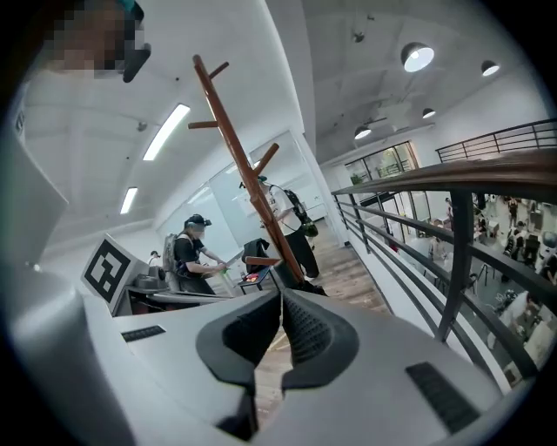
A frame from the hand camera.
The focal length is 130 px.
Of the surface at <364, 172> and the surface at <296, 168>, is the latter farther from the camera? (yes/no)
No
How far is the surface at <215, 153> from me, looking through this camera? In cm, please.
243 cm
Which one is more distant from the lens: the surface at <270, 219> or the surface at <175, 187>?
The surface at <175, 187>
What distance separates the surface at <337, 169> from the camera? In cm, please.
483 cm
